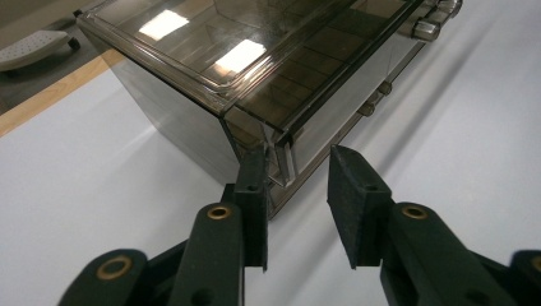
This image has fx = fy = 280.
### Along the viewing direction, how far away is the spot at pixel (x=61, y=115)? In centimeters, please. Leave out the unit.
27.1

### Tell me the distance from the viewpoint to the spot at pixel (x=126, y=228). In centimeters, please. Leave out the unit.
19.2

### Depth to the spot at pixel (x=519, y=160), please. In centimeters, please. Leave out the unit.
18.1

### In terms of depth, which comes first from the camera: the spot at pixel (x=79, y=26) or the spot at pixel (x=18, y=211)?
spot at pixel (x=79, y=26)

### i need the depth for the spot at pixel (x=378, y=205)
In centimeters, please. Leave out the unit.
7.4

